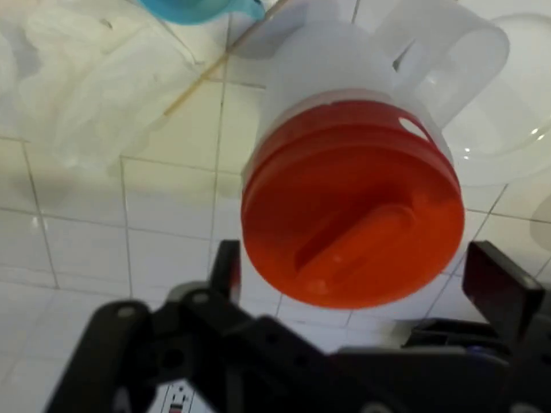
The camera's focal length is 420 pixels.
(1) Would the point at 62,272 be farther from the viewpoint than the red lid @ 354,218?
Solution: Yes
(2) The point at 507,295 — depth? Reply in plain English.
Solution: Relative to the camera, the point at 507,295 sits at a depth of 13.2 centimeters.
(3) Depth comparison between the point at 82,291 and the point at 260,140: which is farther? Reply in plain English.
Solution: Of the pair the point at 82,291 and the point at 260,140, the one farther out is the point at 82,291.
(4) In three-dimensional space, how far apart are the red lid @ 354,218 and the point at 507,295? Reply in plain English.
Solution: The distance from the red lid @ 354,218 to the point at 507,295 is 8.9 centimeters.
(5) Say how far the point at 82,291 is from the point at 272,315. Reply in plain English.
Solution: The segment joining the point at 82,291 and the point at 272,315 has a length of 30.0 centimeters.
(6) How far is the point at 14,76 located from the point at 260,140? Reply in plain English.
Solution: Going straight from the point at 14,76 to the point at 260,140 covers 28.7 centimeters.
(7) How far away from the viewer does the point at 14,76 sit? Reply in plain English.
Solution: From the lens, the point at 14,76 is about 39.2 centimeters away.
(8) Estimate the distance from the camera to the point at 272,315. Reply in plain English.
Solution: The estimated depth of the point at 272,315 from the camera is 67.6 centimeters.
